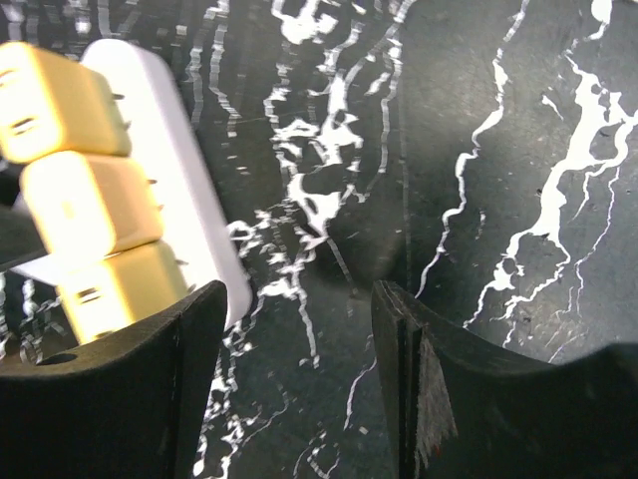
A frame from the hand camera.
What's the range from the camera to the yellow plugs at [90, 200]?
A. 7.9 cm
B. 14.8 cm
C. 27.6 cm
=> B
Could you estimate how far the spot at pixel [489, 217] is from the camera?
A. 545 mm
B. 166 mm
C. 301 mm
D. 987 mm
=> B
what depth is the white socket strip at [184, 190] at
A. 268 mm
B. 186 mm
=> B
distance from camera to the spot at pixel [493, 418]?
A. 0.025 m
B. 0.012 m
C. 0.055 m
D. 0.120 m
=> C
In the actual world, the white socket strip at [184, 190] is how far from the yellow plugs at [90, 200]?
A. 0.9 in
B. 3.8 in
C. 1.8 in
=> C
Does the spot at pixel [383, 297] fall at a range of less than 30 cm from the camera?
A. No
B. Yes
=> B
